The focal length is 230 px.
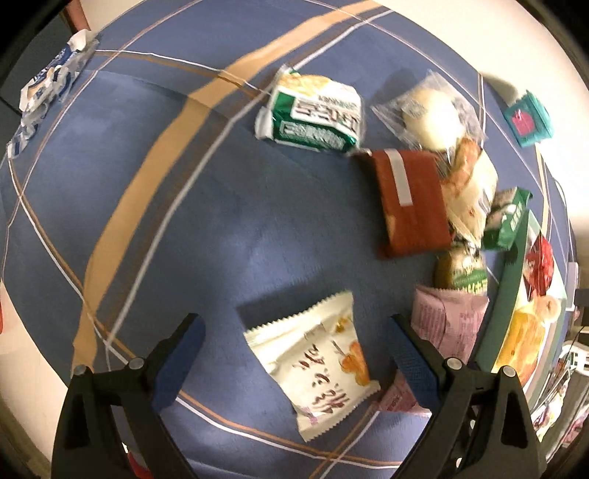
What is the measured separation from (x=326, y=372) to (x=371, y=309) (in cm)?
5.1

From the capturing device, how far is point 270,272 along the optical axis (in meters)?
0.134

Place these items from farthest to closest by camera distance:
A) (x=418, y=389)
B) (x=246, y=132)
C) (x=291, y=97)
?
(x=246, y=132)
(x=291, y=97)
(x=418, y=389)

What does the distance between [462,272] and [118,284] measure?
0.243 metres

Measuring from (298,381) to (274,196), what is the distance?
113 mm

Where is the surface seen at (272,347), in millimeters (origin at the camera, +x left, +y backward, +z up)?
(12, -121, -54)

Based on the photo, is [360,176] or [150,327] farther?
[360,176]

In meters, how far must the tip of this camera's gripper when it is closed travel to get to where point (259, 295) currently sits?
0.022

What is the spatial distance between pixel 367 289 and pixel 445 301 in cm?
5.3

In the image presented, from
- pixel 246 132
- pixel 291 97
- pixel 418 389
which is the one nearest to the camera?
pixel 418 389

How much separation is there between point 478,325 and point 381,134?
0.512 ft

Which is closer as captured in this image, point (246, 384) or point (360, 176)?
point (246, 384)

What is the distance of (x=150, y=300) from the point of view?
0.122m

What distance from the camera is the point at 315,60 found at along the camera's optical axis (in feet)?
0.495

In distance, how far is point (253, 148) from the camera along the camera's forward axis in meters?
0.137

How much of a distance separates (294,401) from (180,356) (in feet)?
0.259

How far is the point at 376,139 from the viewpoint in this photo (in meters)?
0.150

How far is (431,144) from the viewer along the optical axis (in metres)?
0.141

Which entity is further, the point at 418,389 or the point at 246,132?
the point at 246,132

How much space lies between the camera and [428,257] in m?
0.149

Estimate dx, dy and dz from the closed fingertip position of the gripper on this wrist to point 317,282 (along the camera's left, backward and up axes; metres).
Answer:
(-0.015, -0.006, 0.016)

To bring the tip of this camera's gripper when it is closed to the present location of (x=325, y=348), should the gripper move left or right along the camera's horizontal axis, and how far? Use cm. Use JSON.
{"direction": "right", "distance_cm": 1.9}

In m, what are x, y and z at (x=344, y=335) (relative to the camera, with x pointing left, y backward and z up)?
(-0.030, -0.124, -0.049)

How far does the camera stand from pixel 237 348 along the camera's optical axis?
128 millimetres

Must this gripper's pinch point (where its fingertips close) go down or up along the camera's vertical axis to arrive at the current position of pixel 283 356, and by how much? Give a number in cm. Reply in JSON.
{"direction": "down", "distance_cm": 2.5}

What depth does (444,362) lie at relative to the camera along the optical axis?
0.065 m

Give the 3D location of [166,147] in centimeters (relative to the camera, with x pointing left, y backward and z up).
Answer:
(8.9, -12.9, 7.5)
